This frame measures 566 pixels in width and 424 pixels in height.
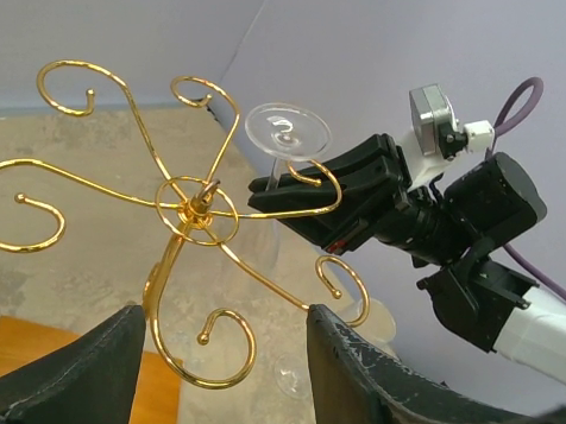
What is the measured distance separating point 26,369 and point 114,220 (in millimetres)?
602

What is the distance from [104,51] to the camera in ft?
2.445

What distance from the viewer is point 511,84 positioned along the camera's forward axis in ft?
2.217

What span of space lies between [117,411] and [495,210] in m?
0.361

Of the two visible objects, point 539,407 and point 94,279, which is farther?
point 539,407

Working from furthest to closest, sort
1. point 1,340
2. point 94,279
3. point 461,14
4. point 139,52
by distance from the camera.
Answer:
1. point 139,52
2. point 461,14
3. point 94,279
4. point 1,340

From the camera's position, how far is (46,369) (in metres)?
0.085

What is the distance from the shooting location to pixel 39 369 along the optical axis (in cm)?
8.5

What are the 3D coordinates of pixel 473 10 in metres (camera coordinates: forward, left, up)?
(0.684, -0.268, 0.285)

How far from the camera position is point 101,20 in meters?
0.697

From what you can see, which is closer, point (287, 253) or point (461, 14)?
point (461, 14)

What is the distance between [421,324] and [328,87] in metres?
0.449

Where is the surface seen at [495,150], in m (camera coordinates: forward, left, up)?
(0.702, -0.310, 0.090)

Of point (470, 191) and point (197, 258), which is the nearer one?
point (470, 191)

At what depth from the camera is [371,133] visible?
0.814 metres

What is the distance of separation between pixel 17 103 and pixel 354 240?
58.9cm

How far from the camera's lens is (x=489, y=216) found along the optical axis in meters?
0.399

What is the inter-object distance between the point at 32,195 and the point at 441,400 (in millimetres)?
647

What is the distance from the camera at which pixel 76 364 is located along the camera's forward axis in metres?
0.088

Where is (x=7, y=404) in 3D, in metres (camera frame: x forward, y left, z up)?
(0.066, 0.042, -0.029)

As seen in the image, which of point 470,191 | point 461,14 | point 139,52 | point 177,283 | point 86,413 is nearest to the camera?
point 86,413

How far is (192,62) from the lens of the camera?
899mm

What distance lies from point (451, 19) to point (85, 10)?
0.534 m
